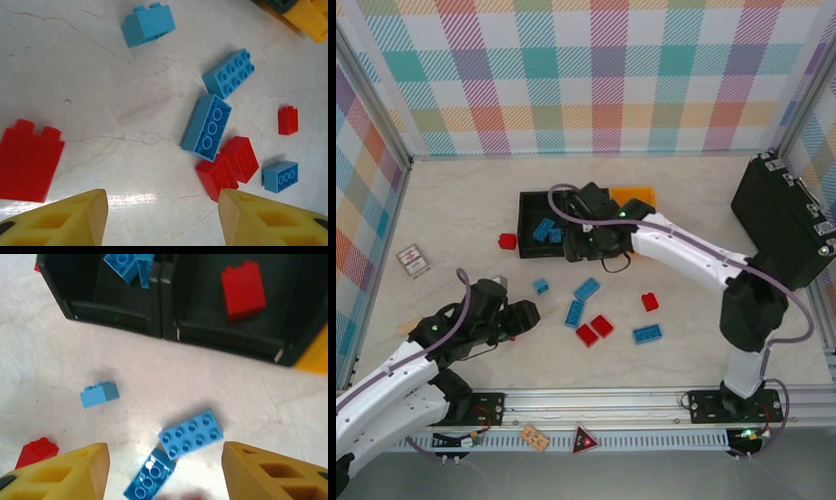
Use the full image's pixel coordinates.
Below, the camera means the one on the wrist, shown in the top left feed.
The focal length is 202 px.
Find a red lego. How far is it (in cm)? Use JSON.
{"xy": [28, 160], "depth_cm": 11.4}
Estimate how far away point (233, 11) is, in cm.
24.8
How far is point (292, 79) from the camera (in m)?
0.337
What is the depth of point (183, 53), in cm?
20.9
